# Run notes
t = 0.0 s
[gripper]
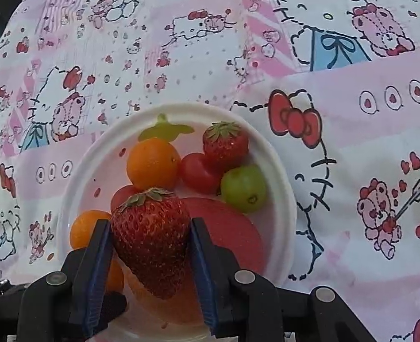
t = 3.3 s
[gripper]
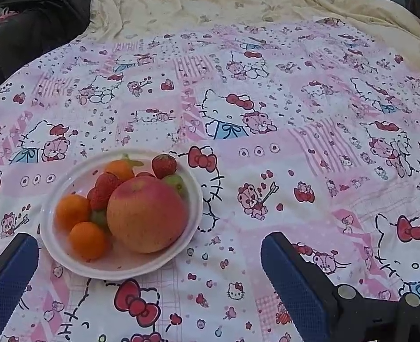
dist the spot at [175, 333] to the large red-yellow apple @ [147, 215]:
115 mm
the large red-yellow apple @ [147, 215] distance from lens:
251 mm
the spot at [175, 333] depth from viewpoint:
213 mm
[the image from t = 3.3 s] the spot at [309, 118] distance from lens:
417 mm
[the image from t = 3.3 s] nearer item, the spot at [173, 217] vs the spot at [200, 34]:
the spot at [173, 217]
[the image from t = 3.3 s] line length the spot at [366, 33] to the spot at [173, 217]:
862 mm
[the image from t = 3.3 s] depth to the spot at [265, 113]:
439 mm
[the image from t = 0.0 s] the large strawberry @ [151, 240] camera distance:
103 mm
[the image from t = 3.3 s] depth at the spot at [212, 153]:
369 mm
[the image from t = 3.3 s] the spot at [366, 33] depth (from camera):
706 mm
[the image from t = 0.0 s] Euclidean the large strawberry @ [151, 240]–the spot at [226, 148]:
93 mm
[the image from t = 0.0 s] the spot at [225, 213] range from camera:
150 mm
